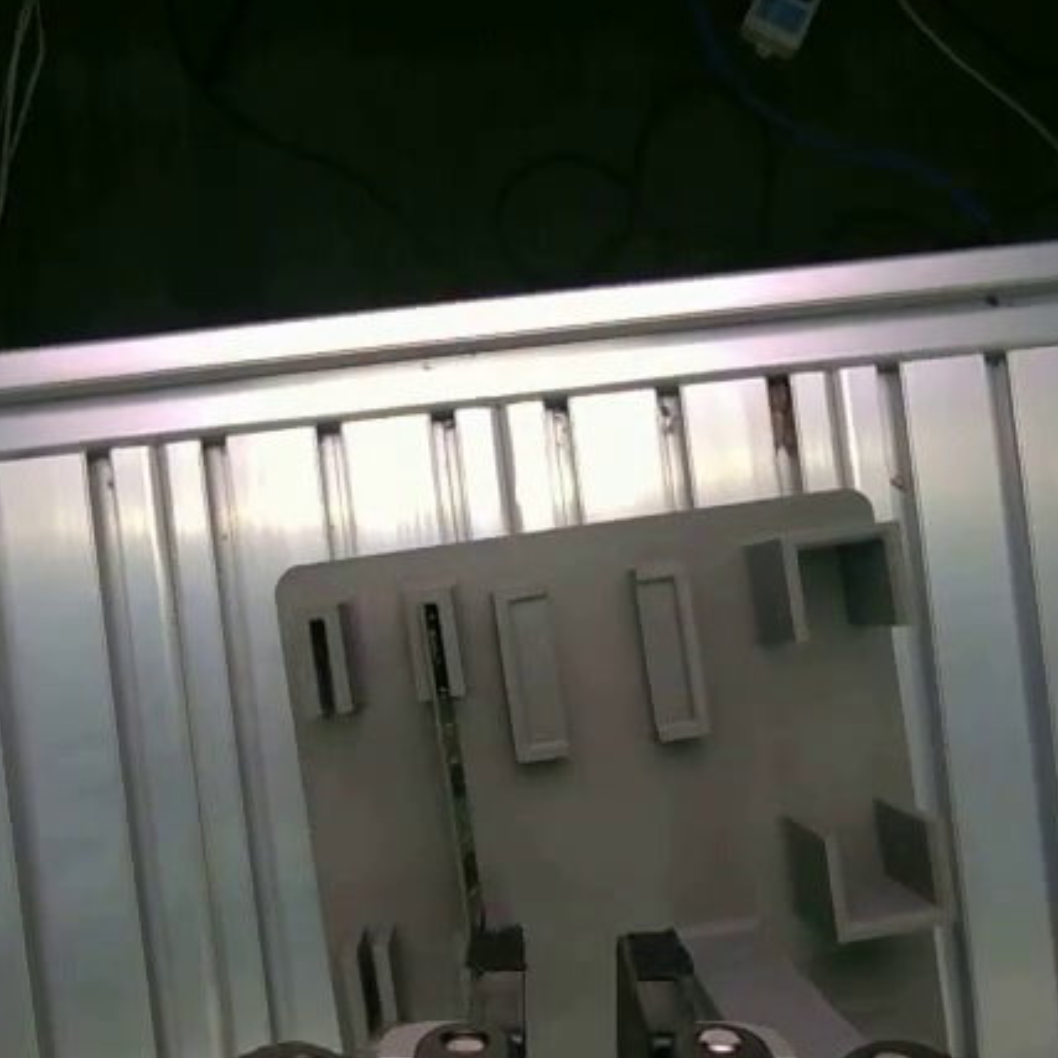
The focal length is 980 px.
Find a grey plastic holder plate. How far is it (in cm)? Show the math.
Position in the image: (677, 697)
Edge pixels: (321, 883), (909, 796)
Size in the image = √((909 - 321)² + (883 - 796)²) = 594 px
Physical size ≈ 20.4 cm
Depth = focal length × physical size / size in the image = 980 × 20.4 / 594 = 33.7 cm
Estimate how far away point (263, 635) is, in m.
0.34
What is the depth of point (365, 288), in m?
1.16
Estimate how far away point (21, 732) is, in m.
0.34
